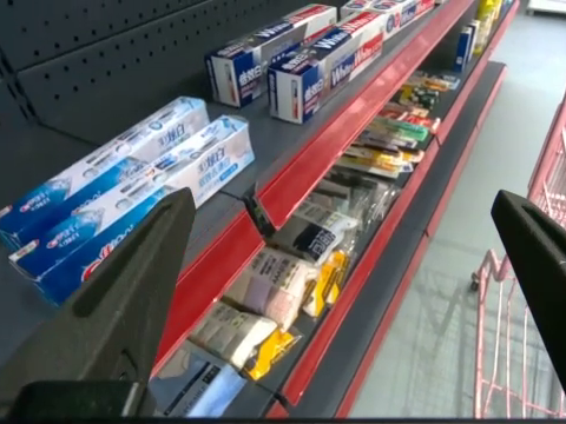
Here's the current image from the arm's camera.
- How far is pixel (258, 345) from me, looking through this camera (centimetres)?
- 66.8 cm
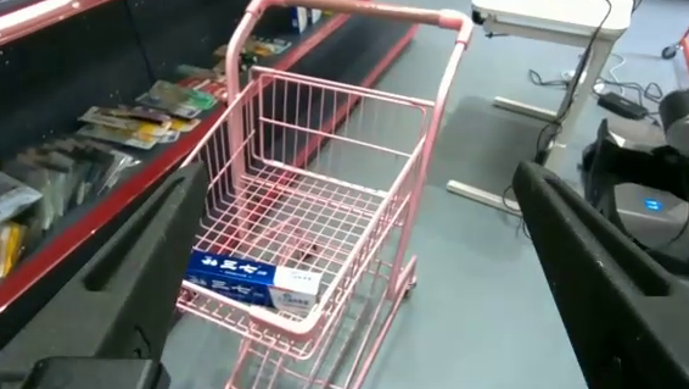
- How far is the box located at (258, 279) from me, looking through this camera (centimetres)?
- 58.8 cm
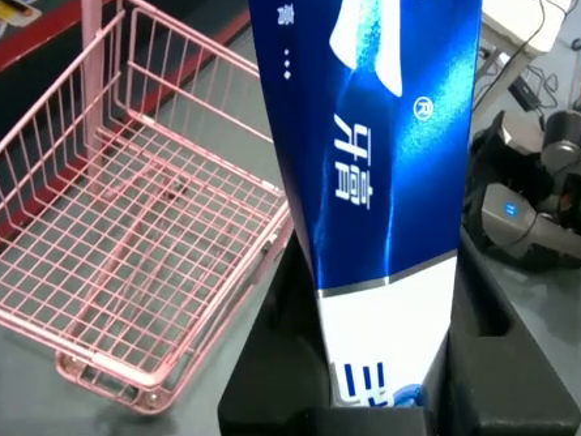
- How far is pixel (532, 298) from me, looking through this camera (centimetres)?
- 153.9 cm
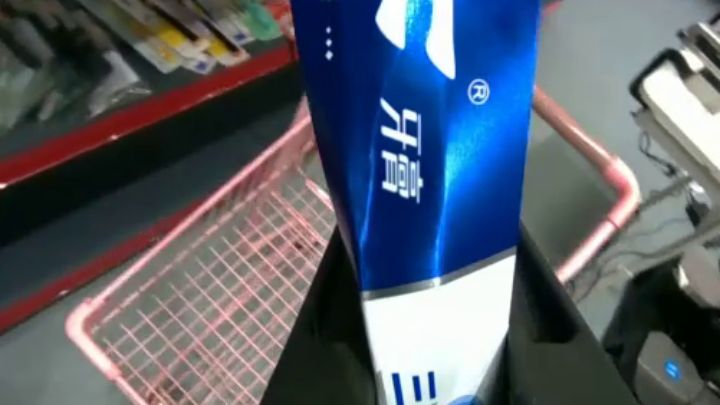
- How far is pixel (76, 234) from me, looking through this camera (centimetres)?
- 110.7 cm
